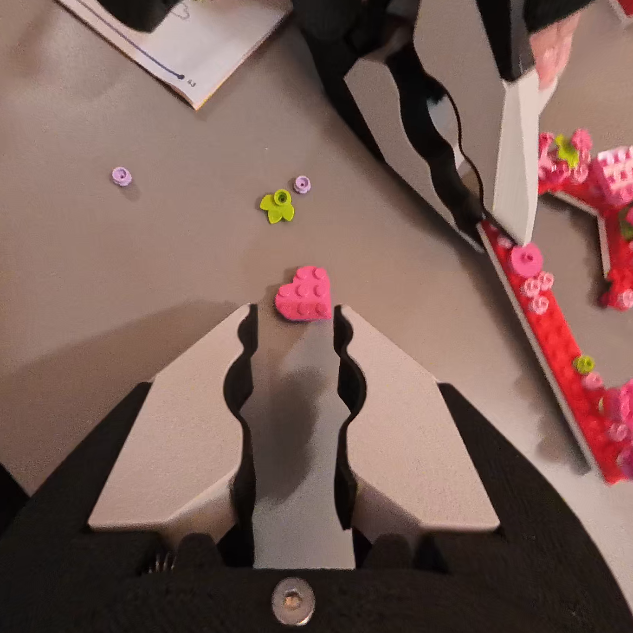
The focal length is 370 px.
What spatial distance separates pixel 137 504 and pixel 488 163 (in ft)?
0.512

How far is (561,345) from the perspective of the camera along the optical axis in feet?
0.563

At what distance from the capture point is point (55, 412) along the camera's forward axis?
142 millimetres

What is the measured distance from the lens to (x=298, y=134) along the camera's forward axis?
186 mm

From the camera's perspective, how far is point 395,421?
8.3 centimetres

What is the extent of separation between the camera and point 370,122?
18.0cm

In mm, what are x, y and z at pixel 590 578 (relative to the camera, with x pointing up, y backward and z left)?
(-40, -56, -41)

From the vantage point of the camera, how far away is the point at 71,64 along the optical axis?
173mm

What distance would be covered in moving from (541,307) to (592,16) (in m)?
0.184

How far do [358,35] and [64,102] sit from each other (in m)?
0.131

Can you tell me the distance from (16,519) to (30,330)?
0.373 ft

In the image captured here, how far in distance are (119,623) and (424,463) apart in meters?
0.056

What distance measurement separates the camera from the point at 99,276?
0.156 m

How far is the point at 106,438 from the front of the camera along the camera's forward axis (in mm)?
75

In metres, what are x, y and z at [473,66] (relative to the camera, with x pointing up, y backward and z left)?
(0.082, -0.134, -0.051)

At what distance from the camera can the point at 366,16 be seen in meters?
0.152

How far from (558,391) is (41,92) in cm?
26.6

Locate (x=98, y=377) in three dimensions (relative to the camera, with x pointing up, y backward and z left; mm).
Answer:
(-26, -148, 91)
